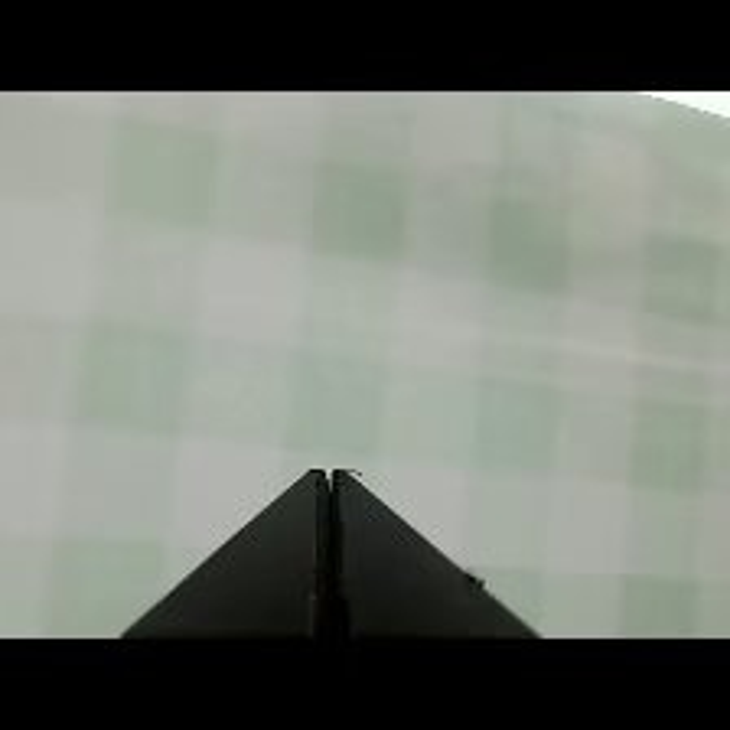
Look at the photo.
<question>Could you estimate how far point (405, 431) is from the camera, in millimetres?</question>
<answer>315</answer>
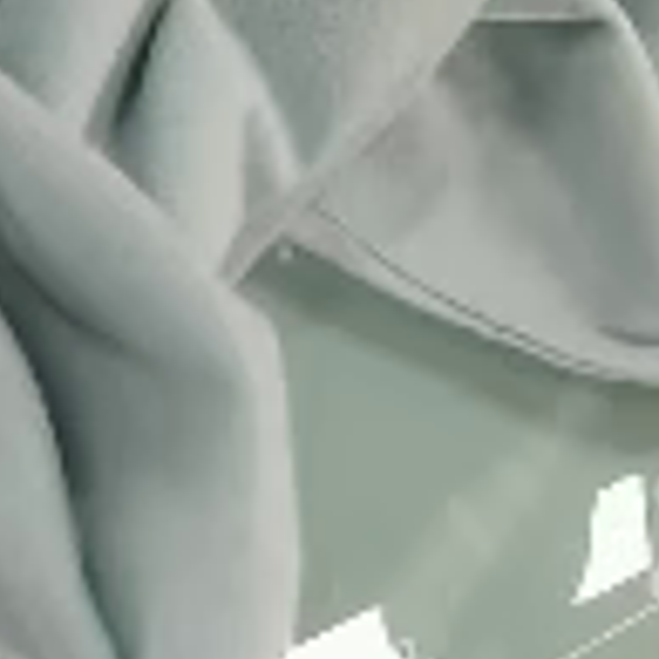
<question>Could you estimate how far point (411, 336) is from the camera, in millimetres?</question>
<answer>323</answer>
